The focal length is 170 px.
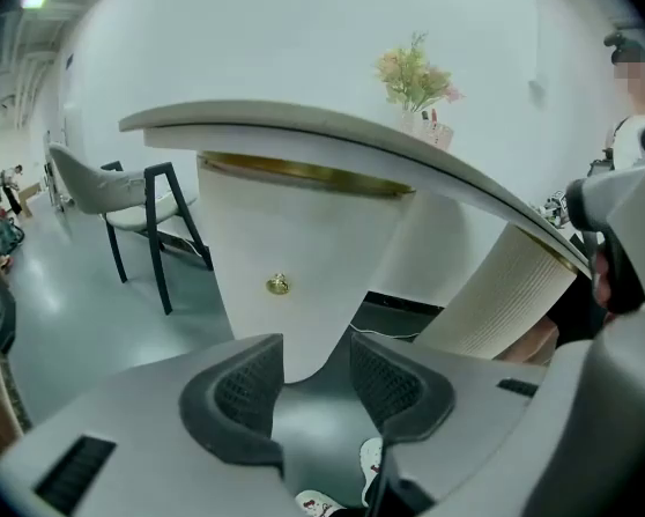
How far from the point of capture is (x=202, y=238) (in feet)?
2.820

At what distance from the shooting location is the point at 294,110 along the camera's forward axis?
0.194ft

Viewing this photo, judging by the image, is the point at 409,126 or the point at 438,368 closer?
the point at 438,368

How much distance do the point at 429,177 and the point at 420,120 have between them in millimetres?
462

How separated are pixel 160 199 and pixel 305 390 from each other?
0.981m

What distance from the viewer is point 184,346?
0.600m

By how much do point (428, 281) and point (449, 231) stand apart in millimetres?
307

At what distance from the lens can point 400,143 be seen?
7.3 cm

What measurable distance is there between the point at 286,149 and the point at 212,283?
996 mm

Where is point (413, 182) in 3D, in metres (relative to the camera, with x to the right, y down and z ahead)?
(0.062, -0.051, 0.104)

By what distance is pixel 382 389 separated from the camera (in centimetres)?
6.7

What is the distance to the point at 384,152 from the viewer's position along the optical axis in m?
0.089

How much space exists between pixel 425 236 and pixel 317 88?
0.754m

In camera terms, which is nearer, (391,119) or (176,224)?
(391,119)

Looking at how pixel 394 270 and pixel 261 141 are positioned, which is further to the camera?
pixel 394 270

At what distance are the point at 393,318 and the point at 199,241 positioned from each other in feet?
3.737

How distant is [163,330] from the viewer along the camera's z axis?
0.614 m

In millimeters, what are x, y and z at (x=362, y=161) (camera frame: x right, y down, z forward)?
(24, -56, 92)

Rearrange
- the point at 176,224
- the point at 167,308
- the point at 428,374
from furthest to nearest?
the point at 176,224 → the point at 167,308 → the point at 428,374

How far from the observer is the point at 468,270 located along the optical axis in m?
0.803

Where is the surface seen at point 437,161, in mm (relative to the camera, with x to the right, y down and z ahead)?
(68, -56, 83)

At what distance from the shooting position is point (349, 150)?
0.286 ft

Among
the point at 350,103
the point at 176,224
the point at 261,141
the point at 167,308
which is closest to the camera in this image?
the point at 261,141
